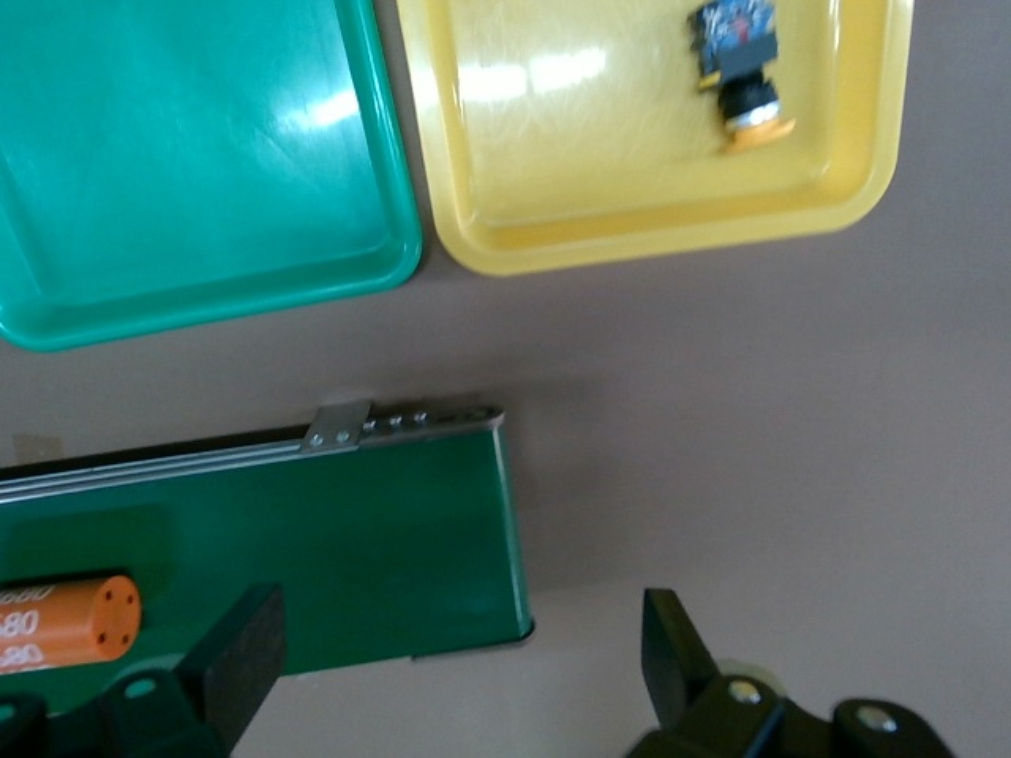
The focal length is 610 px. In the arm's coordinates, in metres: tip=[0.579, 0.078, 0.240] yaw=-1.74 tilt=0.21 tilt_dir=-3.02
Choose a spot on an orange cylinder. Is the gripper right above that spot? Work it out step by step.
Orange cylinder: at (71, 622)
Spot straight below the gripper: (465, 356)
Error right in the image: about -0.217 m
Error up in the image: about -0.117 m
Image right, in the arm's axes = (cos(yaw), sin(yaw)) = (cos(-1.74), sin(-1.74)) = (-0.168, -0.986)
Image up, in the arm's axes = (-sin(yaw), cos(yaw)) = (0.986, -0.168)
Move = error right * image right + error up * image up = -0.217 * (-0.168, -0.986) + (-0.117) * (0.986, -0.168) = (-0.079, 0.234) m
New position = tip + move = (0.579, 0.078) + (-0.079, 0.234) = (0.500, 0.312) m
Length of the move = sqrt((-0.079)^2 + 0.234^2) = 0.247 m
Lined up (within 0.02 m)? 0.247 >= 0.02, so no
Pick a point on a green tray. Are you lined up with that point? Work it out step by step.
Green tray: at (206, 166)
Spot straight below the gripper: (465, 356)
Error right in the image: about -0.144 m
Error up in the image: about 0.118 m
Image right, in the arm's axes = (cos(yaw), sin(yaw)) = (cos(-1.74), sin(-1.74)) = (-0.168, -0.986)
Image up, in the arm's axes = (-sin(yaw), cos(yaw)) = (0.986, -0.168)
Move = error right * image right + error up * image up = -0.144 * (-0.168, -0.986) + 0.118 * (0.986, -0.168) = (0.141, 0.122) m
New position = tip + move = (0.579, 0.078) + (0.141, 0.122) = (0.720, 0.200) m
Length of the move = sqrt(0.141^2 + 0.122^2) = 0.186 m
Lined up (within 0.02 m)? 0.186 >= 0.02, so no
